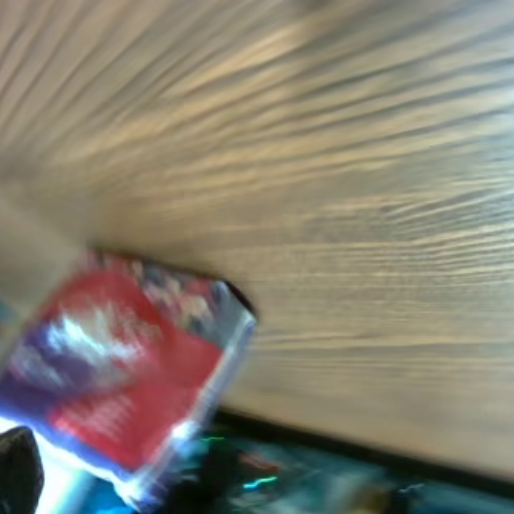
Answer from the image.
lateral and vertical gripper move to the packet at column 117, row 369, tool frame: 3.6 inches to the left and 3.8 inches down
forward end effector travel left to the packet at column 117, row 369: 6.4 inches
